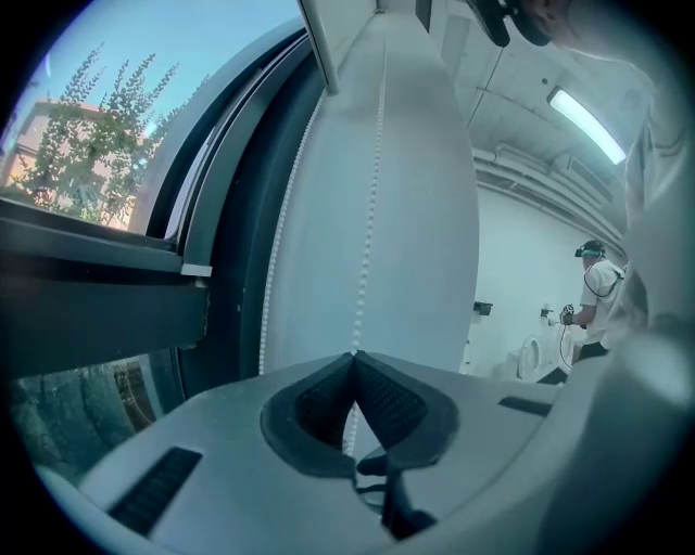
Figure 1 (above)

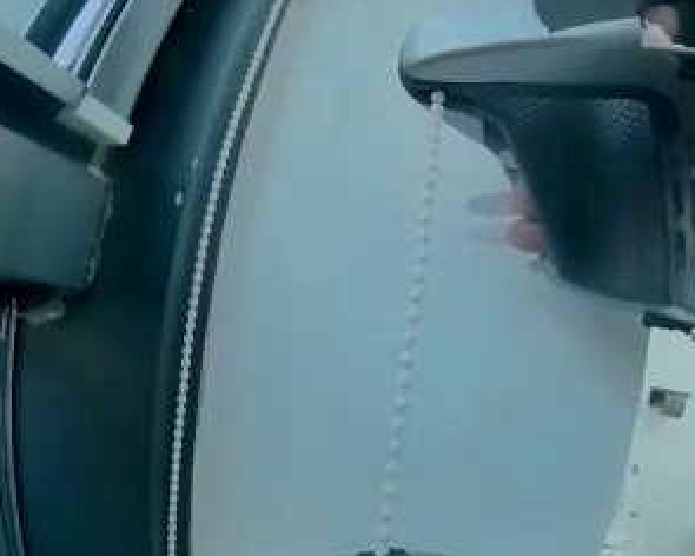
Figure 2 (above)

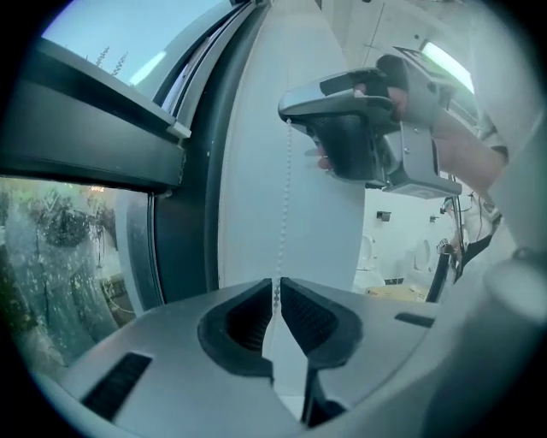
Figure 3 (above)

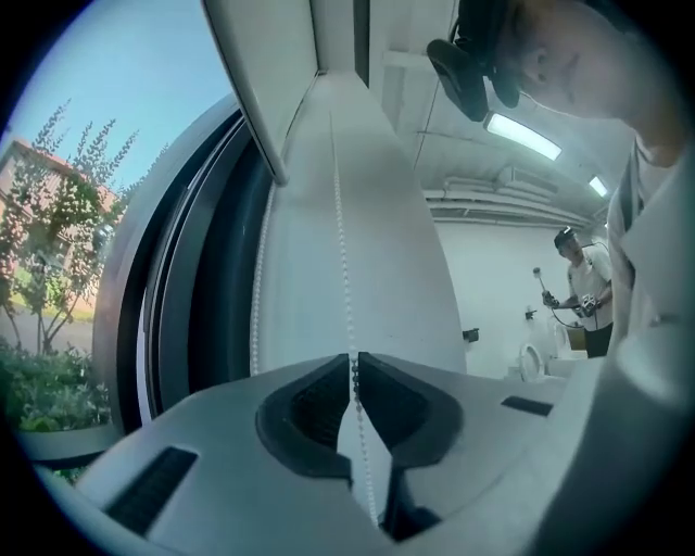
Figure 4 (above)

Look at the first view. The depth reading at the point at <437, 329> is 14 centimetres.
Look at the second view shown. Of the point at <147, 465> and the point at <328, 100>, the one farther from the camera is the point at <328, 100>.
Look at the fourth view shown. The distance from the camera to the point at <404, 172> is 21 centimetres.
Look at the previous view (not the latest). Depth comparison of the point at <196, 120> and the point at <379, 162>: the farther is the point at <196, 120>.
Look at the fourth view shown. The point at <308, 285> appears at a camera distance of 17 centimetres.
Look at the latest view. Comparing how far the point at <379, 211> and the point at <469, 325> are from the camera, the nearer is the point at <379, 211>.
